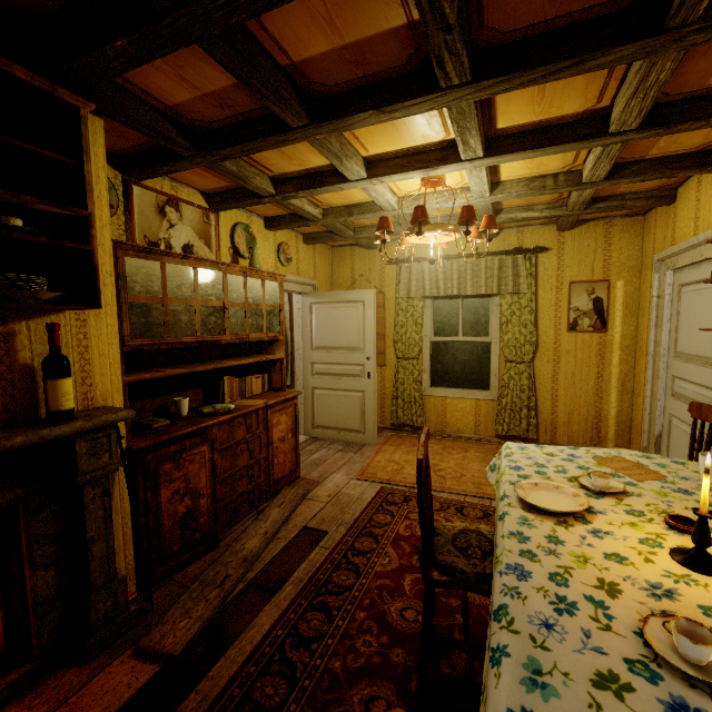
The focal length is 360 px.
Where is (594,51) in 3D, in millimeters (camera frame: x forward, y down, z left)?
(1480, -1265, -992)

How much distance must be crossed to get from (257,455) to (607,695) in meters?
2.86

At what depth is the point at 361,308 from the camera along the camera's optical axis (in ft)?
15.5

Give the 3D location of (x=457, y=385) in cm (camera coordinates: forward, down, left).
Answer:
(525, 43, -150)

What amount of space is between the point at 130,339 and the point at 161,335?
22cm

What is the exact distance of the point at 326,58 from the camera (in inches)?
65.8

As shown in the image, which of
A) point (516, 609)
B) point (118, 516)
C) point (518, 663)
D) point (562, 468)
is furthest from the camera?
point (118, 516)

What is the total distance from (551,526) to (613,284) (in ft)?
13.3

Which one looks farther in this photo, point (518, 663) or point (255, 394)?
point (255, 394)

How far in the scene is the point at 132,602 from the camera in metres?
2.18

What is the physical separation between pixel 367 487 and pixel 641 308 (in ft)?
12.4

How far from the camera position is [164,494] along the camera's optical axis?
2.35m

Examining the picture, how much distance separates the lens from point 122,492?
2.14m

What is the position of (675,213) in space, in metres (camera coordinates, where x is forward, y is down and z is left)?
(3.35, -1.35, -3.01)

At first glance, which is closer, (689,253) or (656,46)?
(656,46)

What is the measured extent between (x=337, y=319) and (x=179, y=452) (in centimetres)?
286

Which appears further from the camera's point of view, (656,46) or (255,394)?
(255,394)

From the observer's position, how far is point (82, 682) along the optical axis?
1.69 metres

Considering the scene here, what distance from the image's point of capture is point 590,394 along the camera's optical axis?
4.52m

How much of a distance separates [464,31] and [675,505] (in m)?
2.17

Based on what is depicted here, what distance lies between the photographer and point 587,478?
5.92 feet

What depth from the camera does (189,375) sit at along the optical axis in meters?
3.13

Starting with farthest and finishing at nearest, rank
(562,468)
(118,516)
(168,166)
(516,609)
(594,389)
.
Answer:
(594,389) → (168,166) → (118,516) → (562,468) → (516,609)
